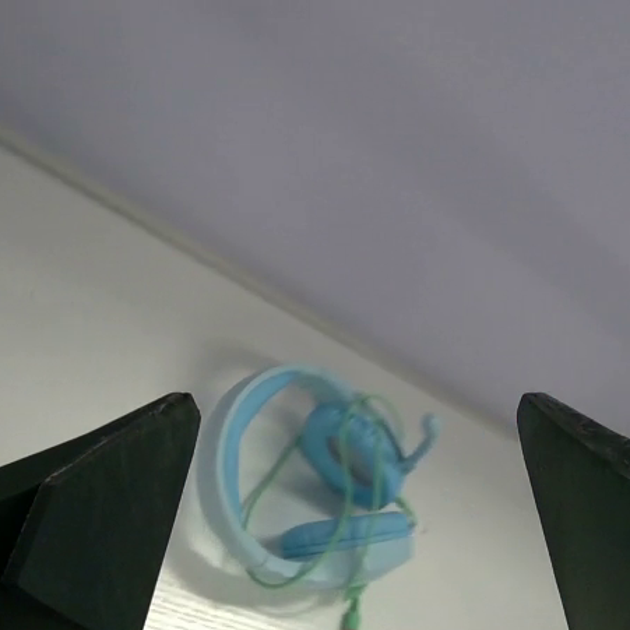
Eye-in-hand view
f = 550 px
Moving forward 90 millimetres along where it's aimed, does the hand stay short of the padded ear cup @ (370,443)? Yes
